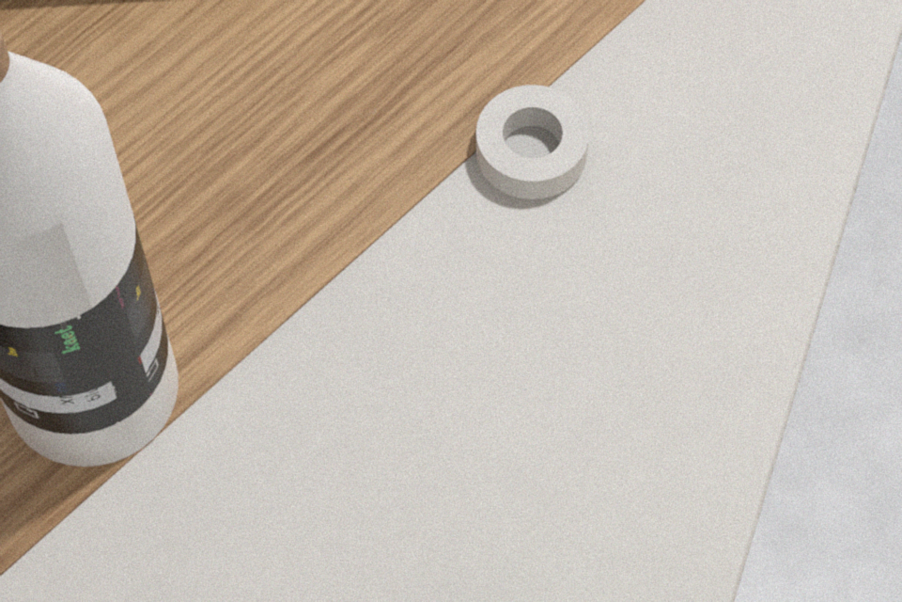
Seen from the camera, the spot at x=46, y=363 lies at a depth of 38.2 inches.
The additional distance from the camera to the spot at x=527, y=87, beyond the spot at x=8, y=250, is 10.9 inches.
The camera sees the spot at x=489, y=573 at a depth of 41.3 inches.
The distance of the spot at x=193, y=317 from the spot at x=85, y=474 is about 4.0 inches.
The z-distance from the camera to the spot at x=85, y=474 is 42.2 inches.
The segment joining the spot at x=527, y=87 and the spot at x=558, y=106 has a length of 0.8 inches.
